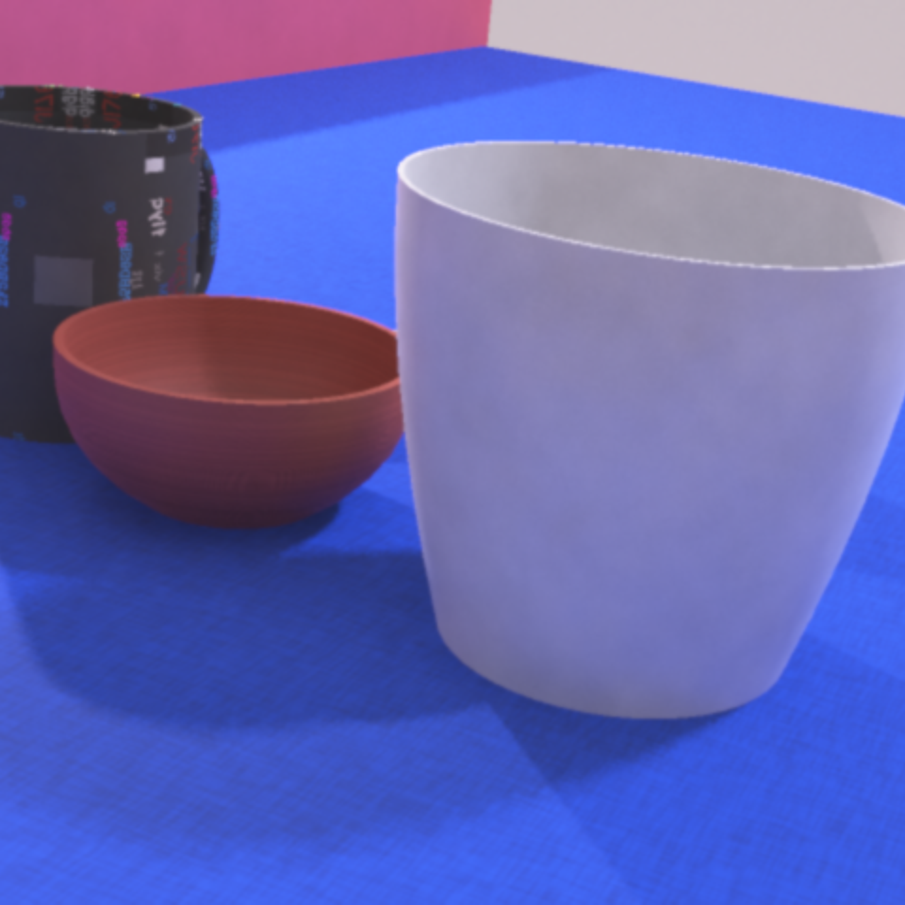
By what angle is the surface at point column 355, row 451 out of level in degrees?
76
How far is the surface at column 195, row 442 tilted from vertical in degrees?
7
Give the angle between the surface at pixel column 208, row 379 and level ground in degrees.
62
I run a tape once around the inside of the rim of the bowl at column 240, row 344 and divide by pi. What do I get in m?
0.122
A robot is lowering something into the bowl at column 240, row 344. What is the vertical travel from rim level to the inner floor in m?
0.050
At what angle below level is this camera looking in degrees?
20
